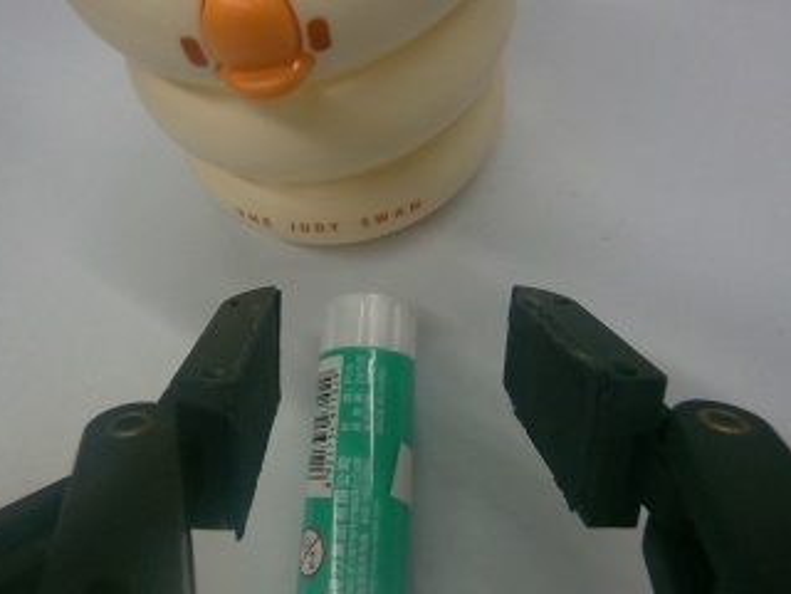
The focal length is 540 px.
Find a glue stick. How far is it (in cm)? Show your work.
Location: (359, 434)
Edges: (311, 442), (410, 447)
Apparent size = √((410 - 311)² + (447 - 442)²) = 99 px
True size ≈ 2.3 cm
Distance = focal length · true size / apparent size = 540 · 2.3 / 99 = 12.5 cm
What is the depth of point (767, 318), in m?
0.141
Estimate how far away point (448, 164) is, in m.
0.144
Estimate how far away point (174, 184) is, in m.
0.193
